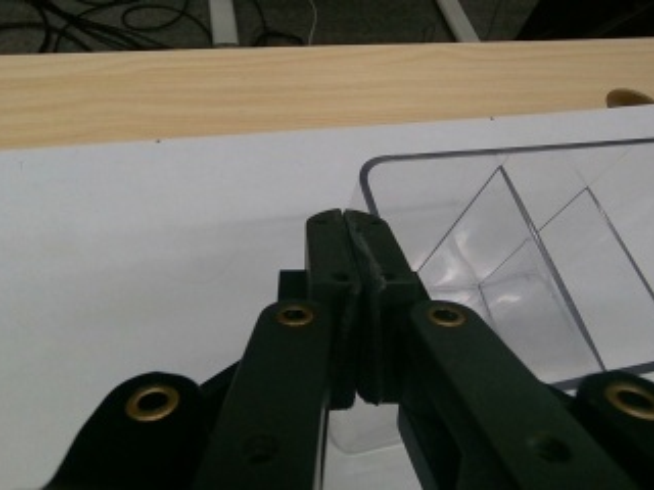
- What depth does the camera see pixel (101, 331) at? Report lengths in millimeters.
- 177 millimeters
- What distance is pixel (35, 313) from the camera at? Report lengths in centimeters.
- 17.6 centimeters
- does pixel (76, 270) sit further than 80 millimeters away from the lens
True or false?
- True
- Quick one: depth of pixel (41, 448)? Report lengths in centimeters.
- 15.4 centimeters
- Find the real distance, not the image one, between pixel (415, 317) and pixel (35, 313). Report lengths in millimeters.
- 168 millimeters
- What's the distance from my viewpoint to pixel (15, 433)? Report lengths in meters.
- 0.155 meters
